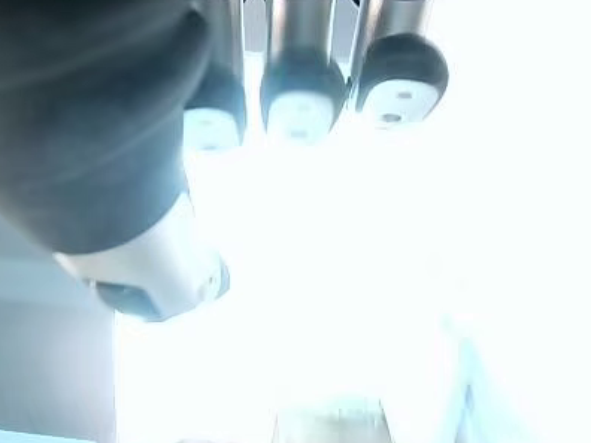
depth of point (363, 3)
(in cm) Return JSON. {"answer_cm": 11.3}
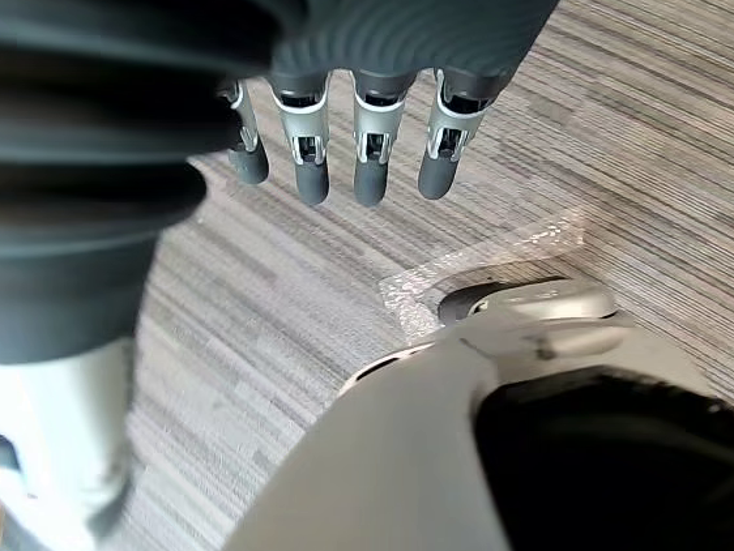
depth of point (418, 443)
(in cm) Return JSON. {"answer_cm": 10.9}
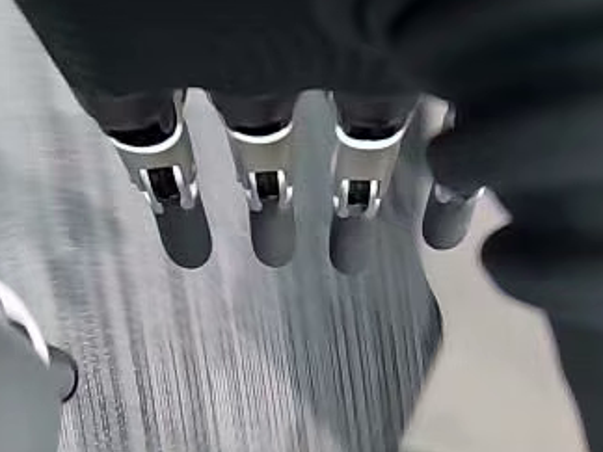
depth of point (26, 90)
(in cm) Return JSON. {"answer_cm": 56.4}
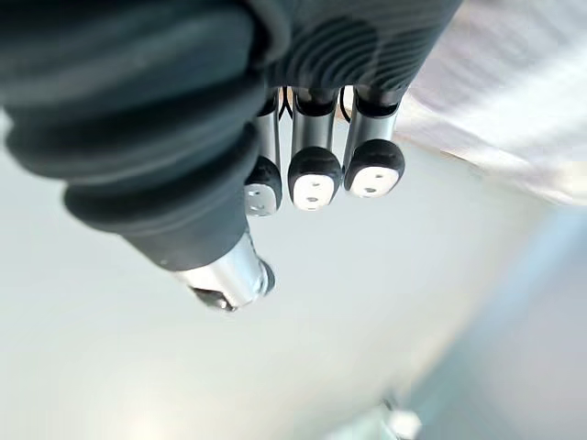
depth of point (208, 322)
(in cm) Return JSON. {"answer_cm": 69.7}
